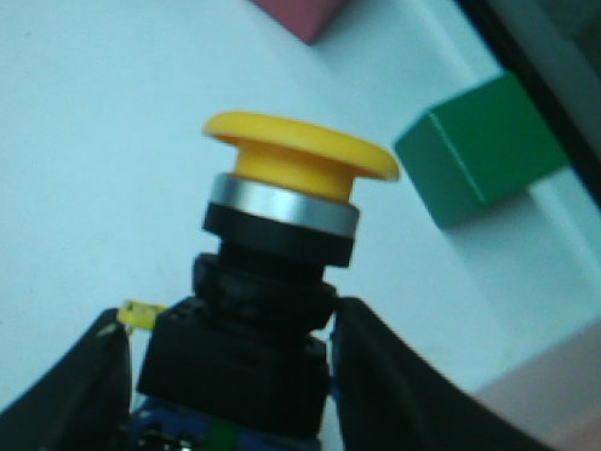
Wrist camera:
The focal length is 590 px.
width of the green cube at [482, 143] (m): 0.062
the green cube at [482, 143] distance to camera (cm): 25.3
